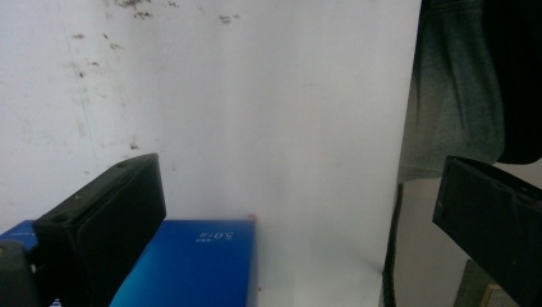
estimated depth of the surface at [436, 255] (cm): 108
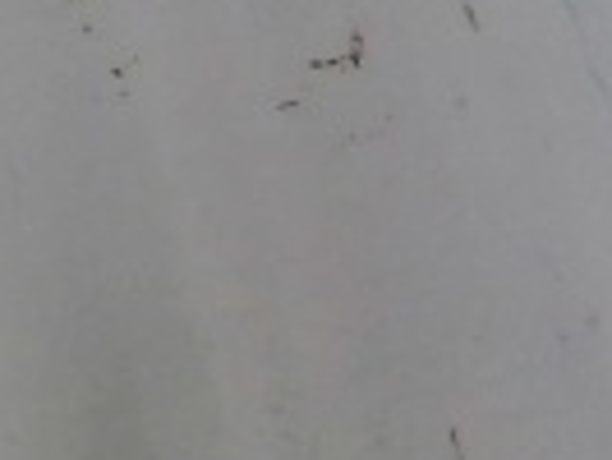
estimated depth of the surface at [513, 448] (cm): 23
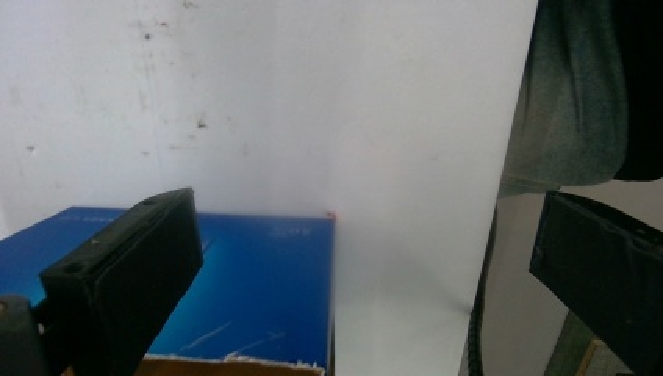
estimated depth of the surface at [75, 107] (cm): 28
